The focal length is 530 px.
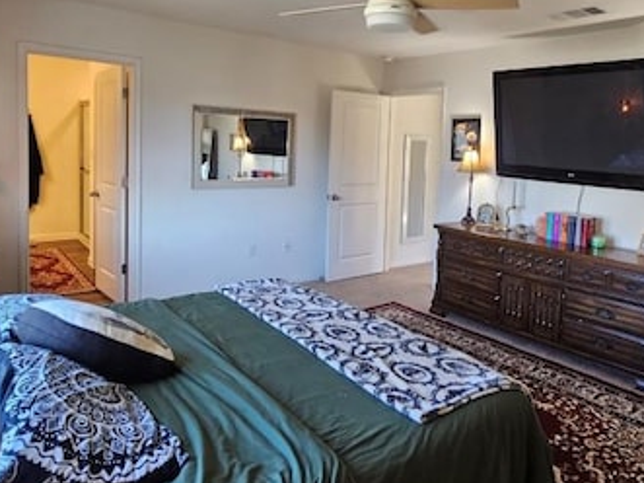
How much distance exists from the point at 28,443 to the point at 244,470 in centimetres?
52

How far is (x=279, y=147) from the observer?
5.17 meters

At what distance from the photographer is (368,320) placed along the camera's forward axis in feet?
8.54

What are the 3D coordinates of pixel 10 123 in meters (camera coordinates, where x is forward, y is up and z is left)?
(3.90, 0.85, 2.14)

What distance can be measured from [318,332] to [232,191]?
9.22ft

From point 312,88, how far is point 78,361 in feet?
12.8

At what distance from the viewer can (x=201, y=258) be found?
494cm

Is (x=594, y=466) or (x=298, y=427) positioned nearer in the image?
(x=298, y=427)

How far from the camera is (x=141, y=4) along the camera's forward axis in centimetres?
388

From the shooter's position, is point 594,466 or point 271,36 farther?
point 271,36

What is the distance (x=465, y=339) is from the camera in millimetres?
4065

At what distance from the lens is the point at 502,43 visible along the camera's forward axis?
4.39 m

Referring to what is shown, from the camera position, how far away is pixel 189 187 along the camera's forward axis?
476 centimetres

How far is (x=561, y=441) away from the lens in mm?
2718

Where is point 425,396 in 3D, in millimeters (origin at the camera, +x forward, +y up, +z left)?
(1904, -527, -372)

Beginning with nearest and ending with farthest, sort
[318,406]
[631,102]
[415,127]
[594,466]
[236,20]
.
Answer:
[318,406], [594,466], [631,102], [236,20], [415,127]

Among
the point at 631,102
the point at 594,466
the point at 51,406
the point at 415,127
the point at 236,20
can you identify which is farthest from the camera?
the point at 415,127

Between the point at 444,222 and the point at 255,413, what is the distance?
365 cm

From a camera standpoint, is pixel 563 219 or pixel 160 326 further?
pixel 563 219

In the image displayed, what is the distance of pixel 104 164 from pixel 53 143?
8.94ft

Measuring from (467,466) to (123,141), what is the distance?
3741 millimetres

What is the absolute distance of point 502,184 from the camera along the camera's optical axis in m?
4.62

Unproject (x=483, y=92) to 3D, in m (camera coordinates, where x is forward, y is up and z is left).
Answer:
(4.67, 1.38, -1.50)
